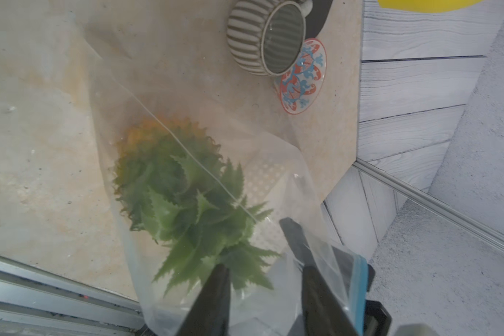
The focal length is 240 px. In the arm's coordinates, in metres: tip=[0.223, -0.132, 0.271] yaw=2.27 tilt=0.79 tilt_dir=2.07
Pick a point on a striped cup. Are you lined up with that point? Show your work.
Striped cup: at (276, 35)
Spot straight below the gripper: (78, 78)
Offset right in the picture ≈ 0.225 m
Offset up in the picture ≈ 0.009 m
Picture right, in the arm's axes = (cos(yaw), sin(yaw)) = (cos(2.27), sin(2.27)) = (-0.644, 0.765)
Picture up, in the arm's axes = (-sin(yaw), cos(yaw)) = (-0.765, -0.644)
Move = offset right × picture right + offset up × picture up = 0.225 × (-0.644, 0.765) + 0.009 × (-0.765, -0.644) = (-0.152, 0.166) m
Target = tip + move = (0.223, -0.132) + (-0.152, 0.166) = (0.071, 0.034) m
Length of the move = √((-0.152)² + 0.166²) = 0.225 m
Lined up (within 0.02 m)? 0.225 ≥ 0.02, so no
